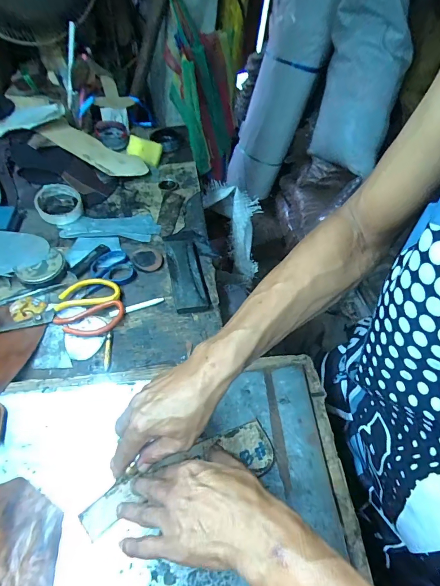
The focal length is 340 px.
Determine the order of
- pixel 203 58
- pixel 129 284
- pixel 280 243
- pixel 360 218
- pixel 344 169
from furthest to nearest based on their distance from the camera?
pixel 280 243, pixel 344 169, pixel 203 58, pixel 129 284, pixel 360 218

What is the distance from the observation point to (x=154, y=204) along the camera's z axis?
0.722 m

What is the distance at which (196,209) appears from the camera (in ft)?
2.373

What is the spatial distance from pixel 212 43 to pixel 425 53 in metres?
1.168

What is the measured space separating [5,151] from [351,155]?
4.765ft

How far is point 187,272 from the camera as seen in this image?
0.572 m

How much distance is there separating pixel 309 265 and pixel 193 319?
24.1 cm

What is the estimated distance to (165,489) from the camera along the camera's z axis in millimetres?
308

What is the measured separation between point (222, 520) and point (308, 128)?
201.3 centimetres

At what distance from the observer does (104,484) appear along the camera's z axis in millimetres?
368

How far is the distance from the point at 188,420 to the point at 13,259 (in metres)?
0.427

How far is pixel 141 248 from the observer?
2.001 ft

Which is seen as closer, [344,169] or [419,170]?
[419,170]

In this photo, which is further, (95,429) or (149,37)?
(149,37)

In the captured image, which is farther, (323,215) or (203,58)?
(323,215)

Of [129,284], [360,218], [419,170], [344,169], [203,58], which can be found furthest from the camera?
[344,169]

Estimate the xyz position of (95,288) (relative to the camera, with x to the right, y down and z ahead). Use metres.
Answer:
(-0.201, -0.008, 0.544)

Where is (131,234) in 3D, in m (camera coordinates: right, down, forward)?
(-0.176, -0.116, 0.665)

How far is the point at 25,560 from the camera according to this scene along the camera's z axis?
12.89 inches

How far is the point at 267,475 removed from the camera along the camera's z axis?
14.66 inches

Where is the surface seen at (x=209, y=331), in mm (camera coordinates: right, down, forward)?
(-16, 60, 523)

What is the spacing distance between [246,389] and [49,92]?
95.0 cm

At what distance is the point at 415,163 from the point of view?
10.59 inches
